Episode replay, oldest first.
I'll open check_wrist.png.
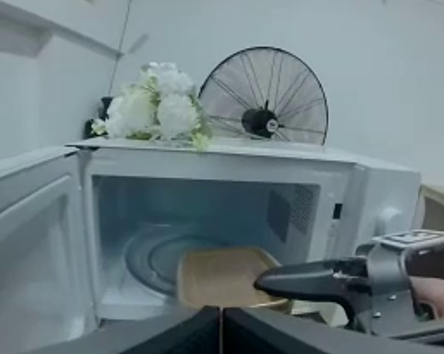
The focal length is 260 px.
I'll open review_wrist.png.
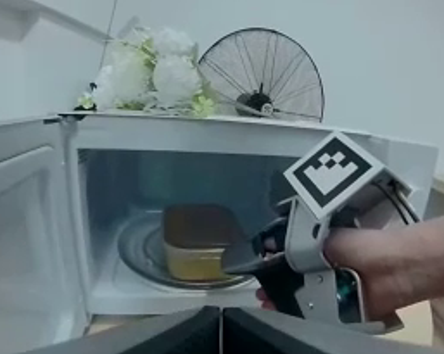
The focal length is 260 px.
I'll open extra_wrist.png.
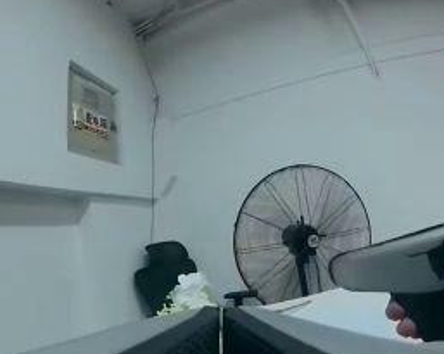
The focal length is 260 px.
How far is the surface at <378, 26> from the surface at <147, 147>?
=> 206.3 cm
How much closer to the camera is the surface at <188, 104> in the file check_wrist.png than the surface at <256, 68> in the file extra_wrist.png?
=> 165.6 cm
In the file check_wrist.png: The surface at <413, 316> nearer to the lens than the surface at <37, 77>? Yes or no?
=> yes
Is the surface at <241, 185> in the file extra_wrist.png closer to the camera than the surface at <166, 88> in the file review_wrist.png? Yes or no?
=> no
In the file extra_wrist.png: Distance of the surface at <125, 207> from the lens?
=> 160.3 cm
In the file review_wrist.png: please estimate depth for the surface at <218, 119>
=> 25.1 cm
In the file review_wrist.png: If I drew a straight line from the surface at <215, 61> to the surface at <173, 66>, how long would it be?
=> 100.5 cm
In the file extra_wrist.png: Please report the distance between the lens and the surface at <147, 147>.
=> 193.5 cm
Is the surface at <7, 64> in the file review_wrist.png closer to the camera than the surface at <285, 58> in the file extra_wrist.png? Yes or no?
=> yes
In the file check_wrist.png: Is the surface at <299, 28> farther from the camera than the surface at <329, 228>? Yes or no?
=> yes
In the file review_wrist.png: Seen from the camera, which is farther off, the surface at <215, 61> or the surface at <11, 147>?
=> the surface at <215, 61>
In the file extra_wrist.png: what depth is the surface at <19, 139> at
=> 91.2 cm
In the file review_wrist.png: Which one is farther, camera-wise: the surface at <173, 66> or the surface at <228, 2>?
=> the surface at <228, 2>
